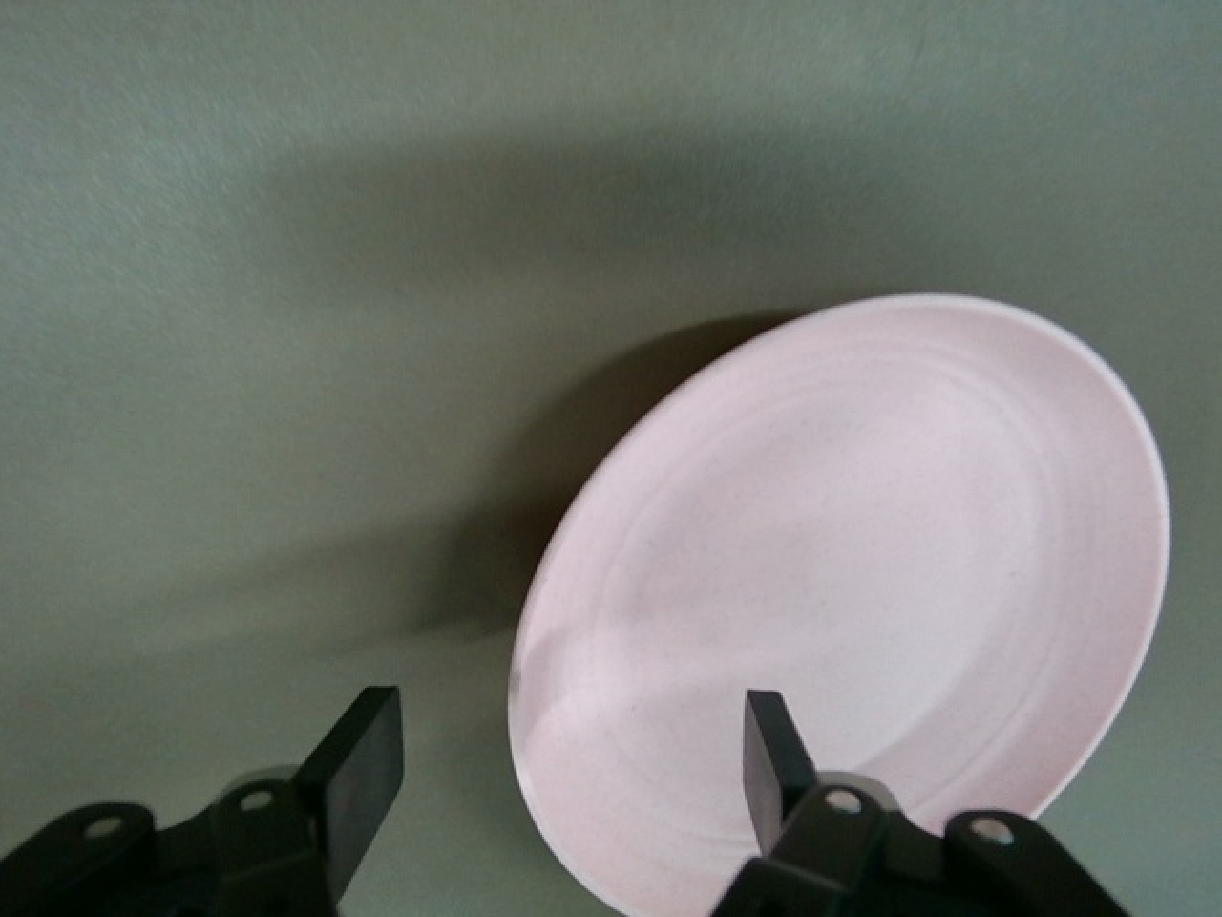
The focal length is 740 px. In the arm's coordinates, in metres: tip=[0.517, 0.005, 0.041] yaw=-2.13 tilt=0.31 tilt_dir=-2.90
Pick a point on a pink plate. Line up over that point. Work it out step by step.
Pink plate: pixel (860, 574)
Going straight down, the gripper lands at: (550, 671)
Error right in the picture: about 0.097 m
Error up in the picture: about 0.010 m
Picture right, in the arm's axes = (cos(yaw), sin(yaw)) = (cos(-2.13), sin(-2.13)) = (-0.531, -0.848)
Picture up, in the arm's axes = (-sin(yaw), cos(yaw)) = (0.848, -0.531)
Move = error right * picture right + error up * picture up = 0.097 * (-0.531, -0.848) + 0.010 * (0.848, -0.531) = (-0.043, -0.088) m
Target = tip + move = (0.517, 0.005) + (-0.043, -0.088) = (0.474, -0.083) m
Length of the move = sqrt((-0.043)^2 + (-0.088)^2) = 0.098 m
Lined up before the move (within 0.02 m)? 0.098 >= 0.02, so no
